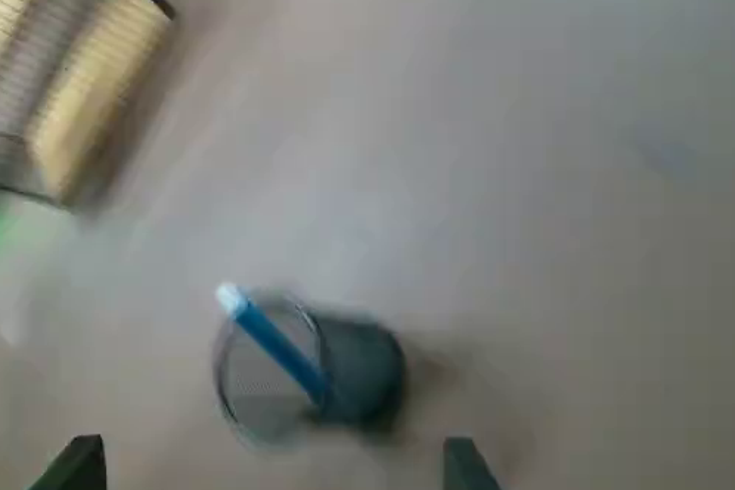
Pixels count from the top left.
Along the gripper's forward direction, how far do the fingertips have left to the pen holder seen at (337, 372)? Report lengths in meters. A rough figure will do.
approximately 0.19 meters
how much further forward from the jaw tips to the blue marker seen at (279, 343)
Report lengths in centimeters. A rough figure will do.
approximately 18 centimeters
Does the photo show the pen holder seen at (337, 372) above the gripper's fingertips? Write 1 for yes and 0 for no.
1
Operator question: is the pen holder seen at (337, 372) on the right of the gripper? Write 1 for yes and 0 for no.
1
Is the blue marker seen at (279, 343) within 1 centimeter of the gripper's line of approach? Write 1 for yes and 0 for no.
0
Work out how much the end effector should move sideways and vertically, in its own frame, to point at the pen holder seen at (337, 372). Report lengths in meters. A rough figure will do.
right 0.03 meters, down 0.05 meters
